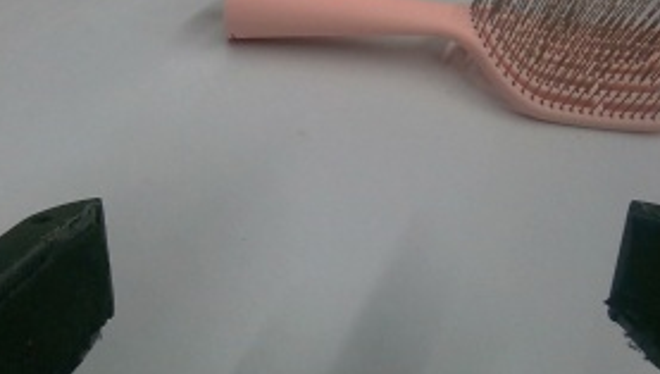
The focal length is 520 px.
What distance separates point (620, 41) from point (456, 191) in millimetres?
128

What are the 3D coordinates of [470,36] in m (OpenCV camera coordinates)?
(0.059, -0.063, 0.217)

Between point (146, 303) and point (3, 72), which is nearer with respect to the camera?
point (146, 303)

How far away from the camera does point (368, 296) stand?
159mm

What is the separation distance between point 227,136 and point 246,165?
0.014m

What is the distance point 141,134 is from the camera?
7.11 inches

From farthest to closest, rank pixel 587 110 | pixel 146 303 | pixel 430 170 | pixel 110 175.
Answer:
pixel 587 110 > pixel 430 170 > pixel 110 175 > pixel 146 303

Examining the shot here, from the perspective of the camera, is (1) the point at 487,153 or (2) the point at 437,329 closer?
(2) the point at 437,329

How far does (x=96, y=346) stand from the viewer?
0.445 feet

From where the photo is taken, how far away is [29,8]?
20.9cm

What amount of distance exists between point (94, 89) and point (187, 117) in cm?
3.7

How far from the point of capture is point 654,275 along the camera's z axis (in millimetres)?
81

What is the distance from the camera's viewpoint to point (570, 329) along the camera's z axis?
6.50 inches

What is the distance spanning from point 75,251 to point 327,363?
88mm

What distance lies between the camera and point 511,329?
0.529ft

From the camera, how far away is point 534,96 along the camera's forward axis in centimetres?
21.7

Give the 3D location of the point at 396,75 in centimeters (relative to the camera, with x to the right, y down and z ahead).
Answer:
(2.9, -4.9, 22.5)

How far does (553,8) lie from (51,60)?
223 mm

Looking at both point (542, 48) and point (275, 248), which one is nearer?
point (275, 248)

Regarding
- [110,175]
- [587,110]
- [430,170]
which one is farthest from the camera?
[587,110]

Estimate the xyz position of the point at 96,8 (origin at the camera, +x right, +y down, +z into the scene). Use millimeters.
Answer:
(-100, -77, 217)

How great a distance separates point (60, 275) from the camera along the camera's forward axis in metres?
0.071

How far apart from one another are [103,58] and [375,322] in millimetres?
145
